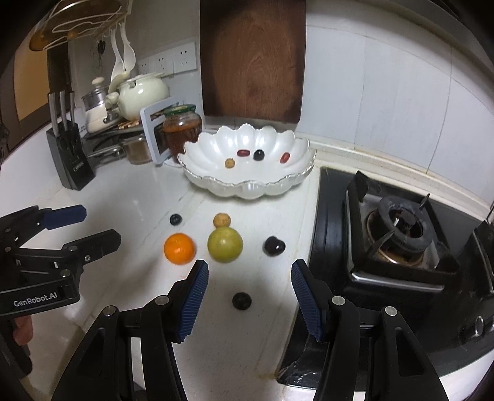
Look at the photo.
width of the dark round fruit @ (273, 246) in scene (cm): 2.7
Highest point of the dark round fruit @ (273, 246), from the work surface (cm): 2.2
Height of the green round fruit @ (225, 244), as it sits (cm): 4.2
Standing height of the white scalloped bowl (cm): 7.0
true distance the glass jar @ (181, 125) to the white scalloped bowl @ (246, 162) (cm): 18.2
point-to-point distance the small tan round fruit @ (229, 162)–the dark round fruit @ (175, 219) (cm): 18.2
